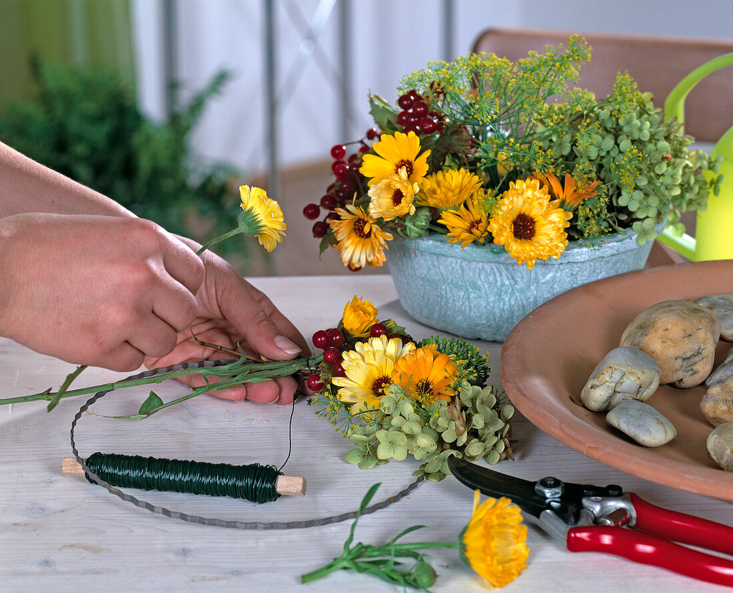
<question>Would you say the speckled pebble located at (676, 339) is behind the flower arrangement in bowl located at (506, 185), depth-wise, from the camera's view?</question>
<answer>No.</answer>
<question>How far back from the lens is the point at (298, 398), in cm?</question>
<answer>About 93.4 centimeters.</answer>
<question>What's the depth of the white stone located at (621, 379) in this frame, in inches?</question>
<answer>That's 32.0 inches.</answer>
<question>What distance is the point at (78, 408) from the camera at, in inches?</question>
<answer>The camera is 36.2 inches from the point at (78, 408).</answer>
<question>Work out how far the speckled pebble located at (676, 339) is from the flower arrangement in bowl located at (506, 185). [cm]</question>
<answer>Roughly 22.5 centimeters.</answer>
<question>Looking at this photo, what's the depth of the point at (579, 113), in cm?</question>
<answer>98.1 centimeters, roughly.</answer>
